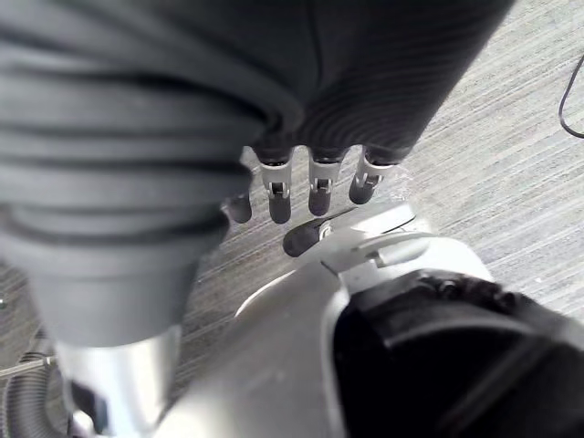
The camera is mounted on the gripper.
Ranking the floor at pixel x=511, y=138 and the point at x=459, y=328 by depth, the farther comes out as the floor at pixel x=511, y=138.
